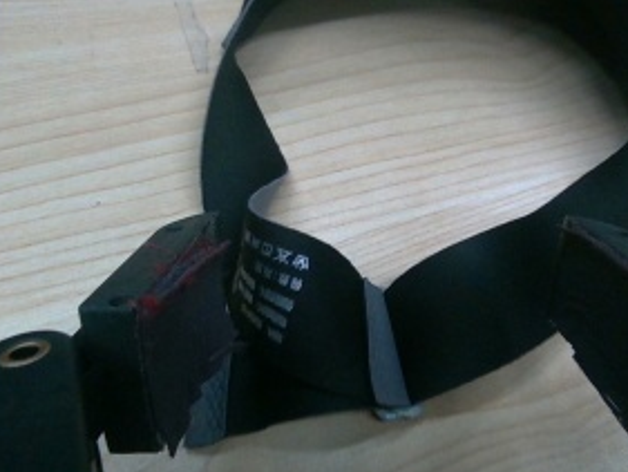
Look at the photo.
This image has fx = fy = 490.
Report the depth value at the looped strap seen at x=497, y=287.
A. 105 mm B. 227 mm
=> A. 105 mm
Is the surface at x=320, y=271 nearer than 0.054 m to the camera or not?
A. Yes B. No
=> B. No
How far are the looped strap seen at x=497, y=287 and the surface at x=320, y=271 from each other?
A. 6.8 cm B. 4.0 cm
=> B. 4.0 cm
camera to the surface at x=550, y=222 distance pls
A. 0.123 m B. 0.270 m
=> A. 0.123 m
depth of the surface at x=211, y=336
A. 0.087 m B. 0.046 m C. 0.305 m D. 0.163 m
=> A. 0.087 m
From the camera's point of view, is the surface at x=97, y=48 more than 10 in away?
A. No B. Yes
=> A. No
